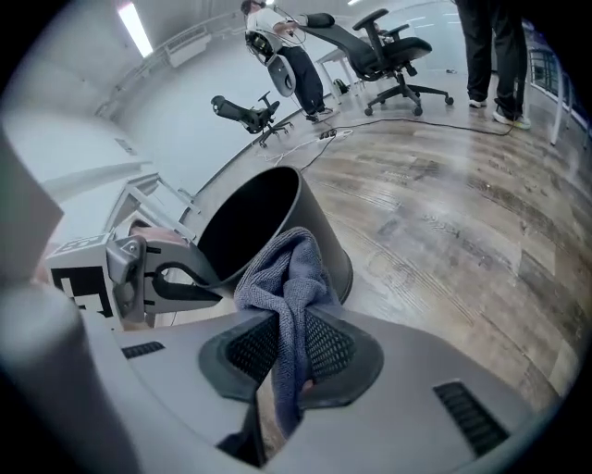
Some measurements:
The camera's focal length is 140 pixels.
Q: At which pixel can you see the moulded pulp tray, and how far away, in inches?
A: Not in frame
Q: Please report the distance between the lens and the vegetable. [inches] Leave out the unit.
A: No vegetable visible
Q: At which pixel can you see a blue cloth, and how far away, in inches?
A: (289, 268), 4.3 inches
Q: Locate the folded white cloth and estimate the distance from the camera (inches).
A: Not in frame
